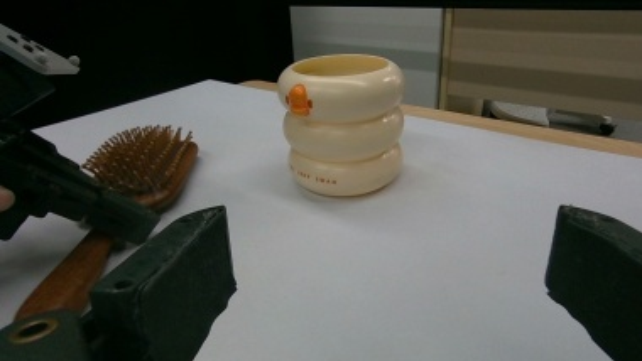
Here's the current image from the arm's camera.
Looking from the camera, where would a wedge on the cup stop it from drifting sideways into the handle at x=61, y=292, left or right?
left
Sorting the handle and the cup by pixel row counted from the top, smallest first, which ends up first in the list: the handle or the cup?
the cup
Suppose the image is cut in two down the middle and only the left piece is saved. Is the handle in the saved piece?
yes
